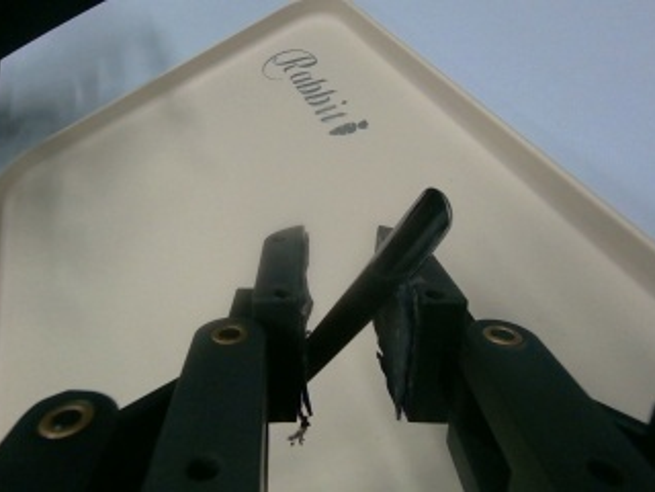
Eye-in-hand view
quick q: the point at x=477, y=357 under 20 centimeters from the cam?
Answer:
yep
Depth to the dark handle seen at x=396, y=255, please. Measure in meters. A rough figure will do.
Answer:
0.07 meters
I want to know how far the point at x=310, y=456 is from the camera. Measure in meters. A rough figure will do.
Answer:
0.15 meters
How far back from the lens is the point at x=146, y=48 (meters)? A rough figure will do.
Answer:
0.35 meters
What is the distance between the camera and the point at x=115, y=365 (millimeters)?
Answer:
187 millimeters
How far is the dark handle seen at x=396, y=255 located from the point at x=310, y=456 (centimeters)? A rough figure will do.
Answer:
10 centimeters
